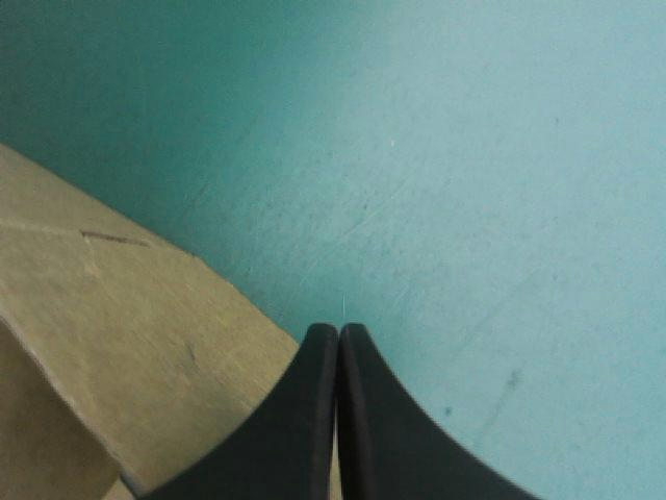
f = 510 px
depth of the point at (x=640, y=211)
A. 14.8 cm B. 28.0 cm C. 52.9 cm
B
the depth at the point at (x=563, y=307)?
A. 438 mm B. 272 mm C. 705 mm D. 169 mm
B
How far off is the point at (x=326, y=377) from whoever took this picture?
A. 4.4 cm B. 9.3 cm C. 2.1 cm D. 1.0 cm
B
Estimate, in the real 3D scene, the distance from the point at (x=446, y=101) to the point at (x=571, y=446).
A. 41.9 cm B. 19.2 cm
B
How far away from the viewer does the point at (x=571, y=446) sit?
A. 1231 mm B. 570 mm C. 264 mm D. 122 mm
C
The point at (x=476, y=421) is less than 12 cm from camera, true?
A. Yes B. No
B
